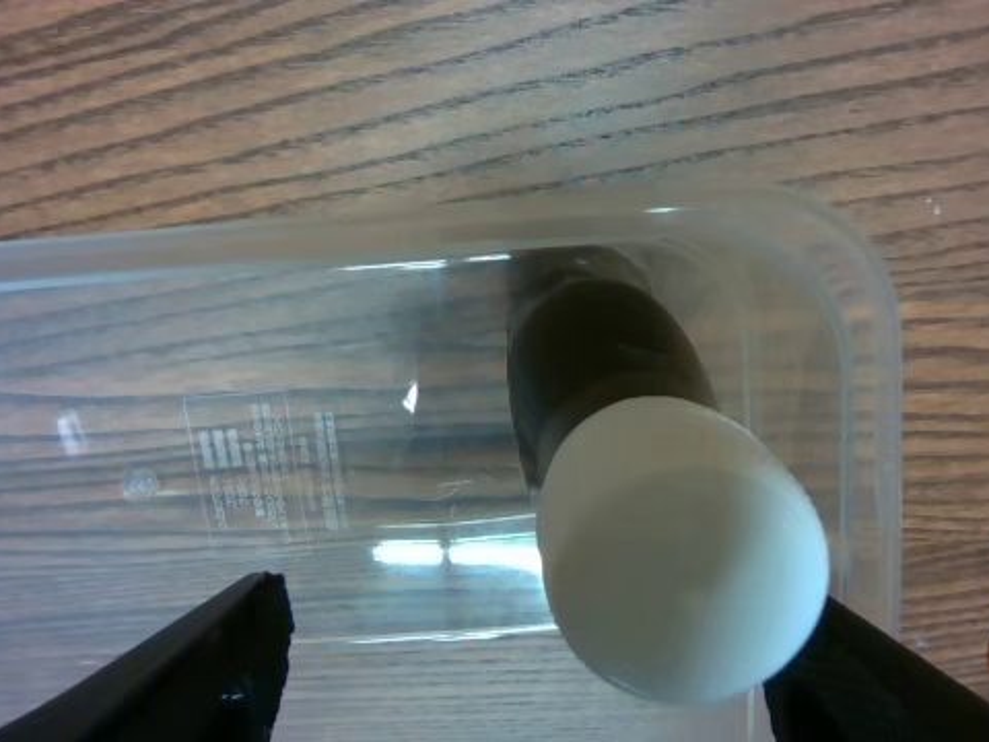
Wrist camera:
How far sideways must you move the gripper to be aligned with the white cap?
Answer: It's 17 mm to the right.
If I want the jaws centered on the white cap vertically in the wrist view, how far up or down do I go?
Answer: Roughly 28 mm up.
